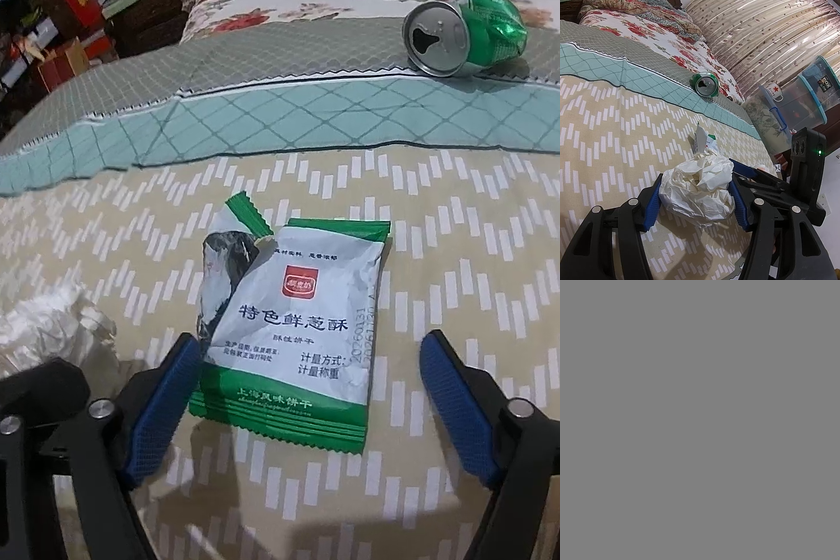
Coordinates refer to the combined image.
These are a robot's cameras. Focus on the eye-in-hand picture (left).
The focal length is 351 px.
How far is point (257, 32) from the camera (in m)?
0.325
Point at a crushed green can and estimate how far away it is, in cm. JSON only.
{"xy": [464, 36], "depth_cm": 18.0}
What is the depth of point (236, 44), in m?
0.314
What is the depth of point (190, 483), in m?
0.109
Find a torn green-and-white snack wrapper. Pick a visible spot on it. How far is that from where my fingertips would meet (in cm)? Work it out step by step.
Where the fingertips would meet: at (313, 349), depth ≈ 12.9 cm
Torn green-and-white snack wrapper: at (293, 325), depth ≈ 12.6 cm
Forward = object depth - fingertip depth = 12.6 - 12.9 = -0.3 cm
Right of the fingertips ≈ -0.7 cm
Down from the fingertips ≈ -1.0 cm
Total distance = √(forward² + right² + down²) = √((-0.3)² + (-0.7)² + (-1.0)²) = 1.3 cm
